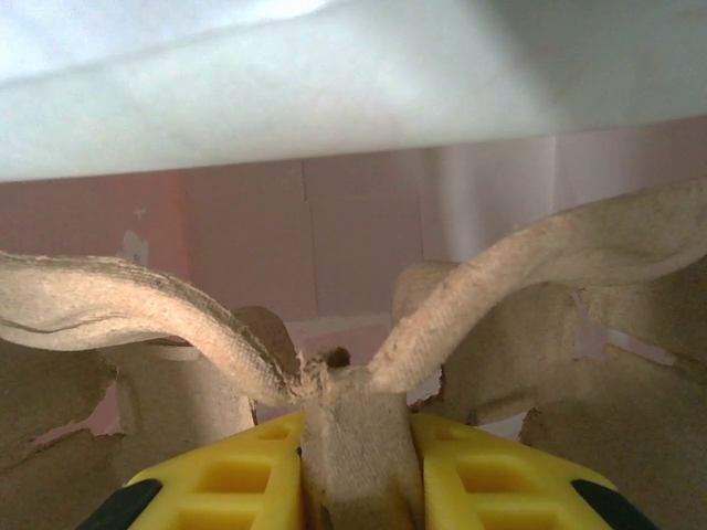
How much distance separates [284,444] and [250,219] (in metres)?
0.20

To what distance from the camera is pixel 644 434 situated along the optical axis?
4.14 inches

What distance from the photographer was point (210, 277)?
0.26 m

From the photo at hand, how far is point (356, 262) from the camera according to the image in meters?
0.26

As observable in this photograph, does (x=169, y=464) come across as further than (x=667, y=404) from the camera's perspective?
No

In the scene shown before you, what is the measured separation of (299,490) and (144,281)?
0.04 meters

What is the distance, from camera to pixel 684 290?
95mm

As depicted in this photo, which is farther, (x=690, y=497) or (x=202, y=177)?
(x=202, y=177)

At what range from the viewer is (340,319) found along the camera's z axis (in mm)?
268

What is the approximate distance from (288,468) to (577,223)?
0.198 feet

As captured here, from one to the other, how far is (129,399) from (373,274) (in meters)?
0.17

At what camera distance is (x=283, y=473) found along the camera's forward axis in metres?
0.06

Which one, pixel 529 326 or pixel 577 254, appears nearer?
pixel 577 254

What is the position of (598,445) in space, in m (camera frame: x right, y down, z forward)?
(0.062, 0.045, 0.108)

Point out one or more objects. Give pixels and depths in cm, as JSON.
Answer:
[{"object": "brown pulp cup carrier", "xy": [497, 276], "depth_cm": 6.7}]

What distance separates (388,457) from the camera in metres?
0.07

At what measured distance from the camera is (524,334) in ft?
0.35

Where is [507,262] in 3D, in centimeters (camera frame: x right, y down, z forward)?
(2.4, -0.1, 6.8)
